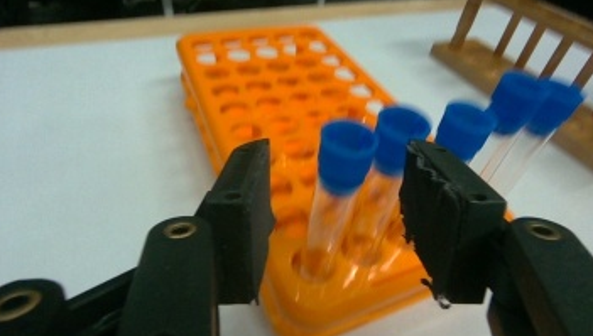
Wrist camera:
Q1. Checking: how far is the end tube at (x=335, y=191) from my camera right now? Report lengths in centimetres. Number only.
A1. 11

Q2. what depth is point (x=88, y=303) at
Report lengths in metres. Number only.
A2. 0.06

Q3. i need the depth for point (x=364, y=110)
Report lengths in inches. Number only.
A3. 9

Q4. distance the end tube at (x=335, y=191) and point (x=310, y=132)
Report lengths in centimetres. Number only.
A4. 11

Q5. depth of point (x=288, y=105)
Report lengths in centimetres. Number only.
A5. 23

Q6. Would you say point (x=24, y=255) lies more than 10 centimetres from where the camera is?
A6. yep

